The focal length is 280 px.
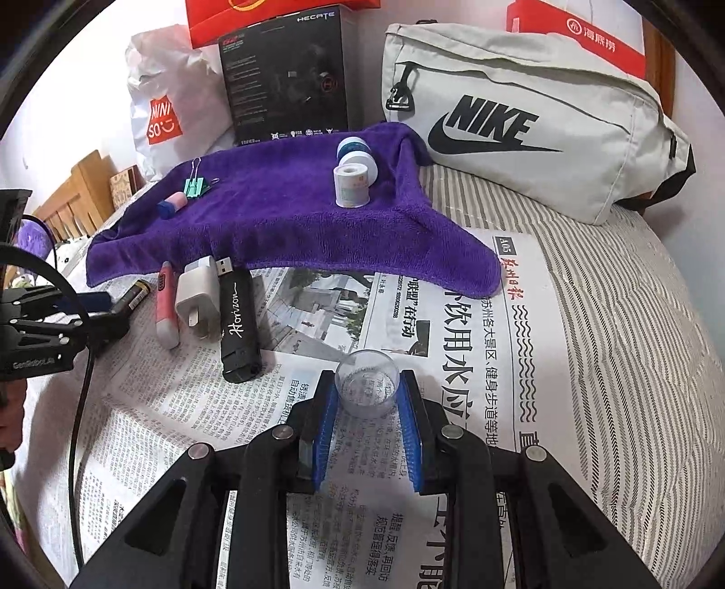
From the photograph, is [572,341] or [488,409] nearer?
[488,409]

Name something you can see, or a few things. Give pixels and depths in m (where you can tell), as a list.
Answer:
- small clear plastic cup [367, 388]
- black USB stick [240, 325]: 0.140 m
- grey Nike bag [522, 121]: 0.193 m
- black box [285, 76]: 0.301 m
- newspaper [453, 362]: 0.131 m
- striped bed cover [625, 339]

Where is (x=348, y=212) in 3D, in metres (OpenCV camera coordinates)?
(-0.012, -0.055, 0.155)

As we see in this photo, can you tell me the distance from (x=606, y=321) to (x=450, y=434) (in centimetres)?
15.8

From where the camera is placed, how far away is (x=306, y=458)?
2.67 inches

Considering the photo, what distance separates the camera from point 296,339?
0.480 ft

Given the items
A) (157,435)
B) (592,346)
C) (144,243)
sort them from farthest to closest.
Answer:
(144,243)
(592,346)
(157,435)

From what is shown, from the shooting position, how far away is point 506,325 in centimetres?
14.1

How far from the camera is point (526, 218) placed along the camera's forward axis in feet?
0.725

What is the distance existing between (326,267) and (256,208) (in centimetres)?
12.0

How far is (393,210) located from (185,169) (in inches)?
13.87

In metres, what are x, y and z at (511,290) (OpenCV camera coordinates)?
(0.087, -0.011, 0.154)

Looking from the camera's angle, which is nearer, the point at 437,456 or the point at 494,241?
the point at 437,456

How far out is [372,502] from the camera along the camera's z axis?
8.9 cm

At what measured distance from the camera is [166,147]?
1.074ft

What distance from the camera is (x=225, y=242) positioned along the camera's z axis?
16.8 cm

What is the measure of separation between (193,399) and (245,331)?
0.048 m

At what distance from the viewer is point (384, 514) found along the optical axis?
8.5 centimetres
